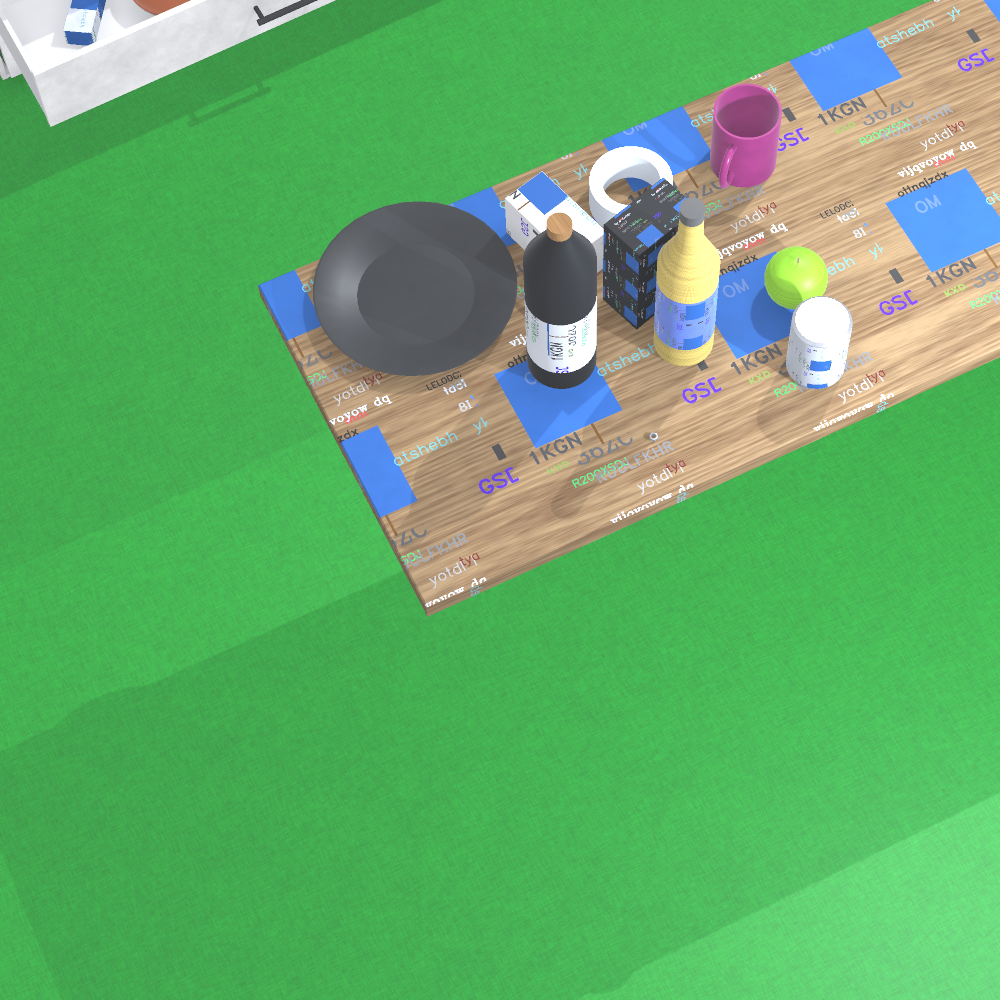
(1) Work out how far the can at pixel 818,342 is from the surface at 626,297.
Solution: 26 cm
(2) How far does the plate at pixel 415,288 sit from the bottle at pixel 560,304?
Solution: Roughly 31 cm.
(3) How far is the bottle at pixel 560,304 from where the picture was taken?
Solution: Roughly 298 cm from the viewpoint.
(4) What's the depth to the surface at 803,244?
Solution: It's about 324 cm away.
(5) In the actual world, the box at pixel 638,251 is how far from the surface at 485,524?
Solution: Just about 38 cm.
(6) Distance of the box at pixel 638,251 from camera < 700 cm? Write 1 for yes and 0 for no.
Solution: 1
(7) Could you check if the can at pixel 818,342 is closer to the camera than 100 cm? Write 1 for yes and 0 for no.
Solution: 0
